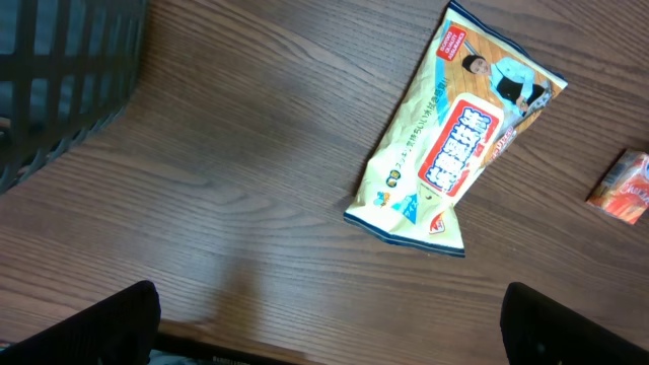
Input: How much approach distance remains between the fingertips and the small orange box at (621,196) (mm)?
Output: 260 mm.
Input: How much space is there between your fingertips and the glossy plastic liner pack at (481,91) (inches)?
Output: 10.9 in.
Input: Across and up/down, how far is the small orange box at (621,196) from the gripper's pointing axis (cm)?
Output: Right by 33.9 cm, down by 10.5 cm.
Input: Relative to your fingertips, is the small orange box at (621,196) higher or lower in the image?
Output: Higher.
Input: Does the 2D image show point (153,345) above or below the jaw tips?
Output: Below.
